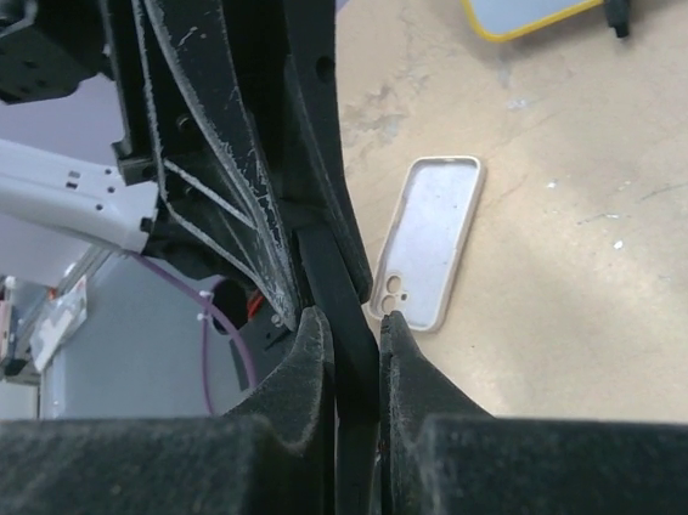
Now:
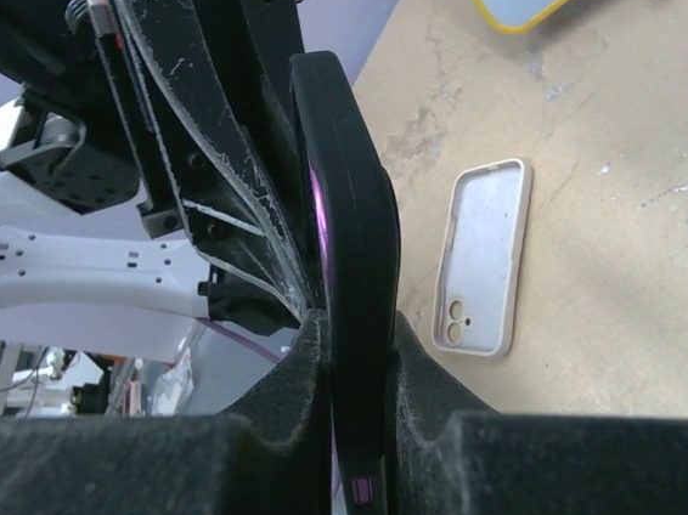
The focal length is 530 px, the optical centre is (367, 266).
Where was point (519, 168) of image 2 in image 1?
[475, 166]
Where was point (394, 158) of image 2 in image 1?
[348, 127]
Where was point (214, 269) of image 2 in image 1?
[161, 209]
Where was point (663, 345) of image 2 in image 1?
[576, 343]
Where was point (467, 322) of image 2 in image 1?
[403, 297]
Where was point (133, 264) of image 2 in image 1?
[72, 184]
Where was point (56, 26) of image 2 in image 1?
out of view
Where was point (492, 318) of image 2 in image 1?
[429, 298]
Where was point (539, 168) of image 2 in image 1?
[492, 170]
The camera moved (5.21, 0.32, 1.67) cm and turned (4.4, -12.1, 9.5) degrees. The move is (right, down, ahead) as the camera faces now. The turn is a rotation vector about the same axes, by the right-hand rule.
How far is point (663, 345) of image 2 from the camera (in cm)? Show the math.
Match in image 1: (576, 343)
Lens distortion: small
With the camera's turn undone = (576, 343) rotated by (-4.4, 12.1, -9.5) degrees = (738, 346)
Parallax in x = 738 - 663 = 75 px
Pixels from centre = 738 - 367 = 371 px
Depth = (focal length * move right - pixels from centre * move ahead) / parallax = (530 * 5.21 - 371 * 1.67) / 75 = (2761.3 - 619.57) / 75 = 2141.73 / 75 = 28.6 cm
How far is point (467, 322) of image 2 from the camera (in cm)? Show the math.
Match in image 1: (403, 297)
Lens distortion: small
With the camera's turn undone = (403, 297) rotated by (-4.4, 12.1, -9.5) degrees = (527, 324)
Parallax in x = 527 - 467 = 60 px
Pixels from centre = 527 - 367 = 160 px
Depth = (focal length * move right - pixels from centre * move ahead) / parallax = (530 * 5.21 - 160 * 1.67) / 60 = (2761.3 - 267.2) / 60 = 2494.1 / 60 = 41.6 cm
